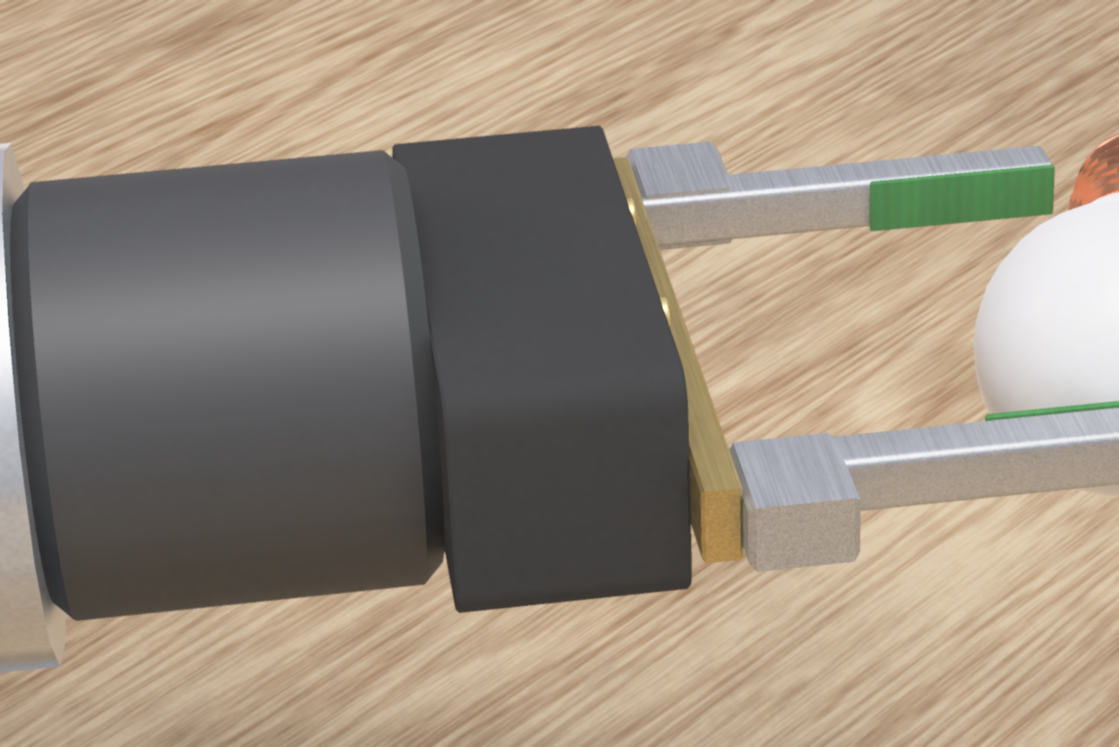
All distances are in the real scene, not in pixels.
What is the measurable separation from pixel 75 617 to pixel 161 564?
0.02m

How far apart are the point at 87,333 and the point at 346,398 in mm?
38

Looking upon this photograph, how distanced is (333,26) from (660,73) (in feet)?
0.31

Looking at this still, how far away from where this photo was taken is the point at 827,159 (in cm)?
84.8

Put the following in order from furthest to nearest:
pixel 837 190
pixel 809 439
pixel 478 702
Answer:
pixel 478 702 → pixel 837 190 → pixel 809 439

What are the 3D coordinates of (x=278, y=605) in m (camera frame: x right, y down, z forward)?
(-0.061, 0.050, 0.687)

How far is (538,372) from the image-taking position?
0.45 metres

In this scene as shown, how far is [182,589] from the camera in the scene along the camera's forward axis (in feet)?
1.55

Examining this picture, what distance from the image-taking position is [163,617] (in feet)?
2.24

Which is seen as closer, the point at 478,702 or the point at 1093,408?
the point at 1093,408

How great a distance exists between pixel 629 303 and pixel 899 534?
262 mm

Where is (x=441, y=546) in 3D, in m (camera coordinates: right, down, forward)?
(-0.018, 0.026, 0.477)

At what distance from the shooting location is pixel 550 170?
508 mm

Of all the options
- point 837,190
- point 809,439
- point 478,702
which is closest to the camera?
point 809,439

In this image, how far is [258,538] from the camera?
46.5 cm

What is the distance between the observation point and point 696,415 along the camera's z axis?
464 millimetres

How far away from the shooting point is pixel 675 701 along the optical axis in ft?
2.19

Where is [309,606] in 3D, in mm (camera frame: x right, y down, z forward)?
(-54, 51, 687)

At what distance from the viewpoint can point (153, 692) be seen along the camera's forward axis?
663 millimetres

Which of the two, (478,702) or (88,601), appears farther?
(478,702)

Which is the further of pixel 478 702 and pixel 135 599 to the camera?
pixel 478 702

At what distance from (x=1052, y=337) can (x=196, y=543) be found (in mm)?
130

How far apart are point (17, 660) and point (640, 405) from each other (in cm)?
10.5
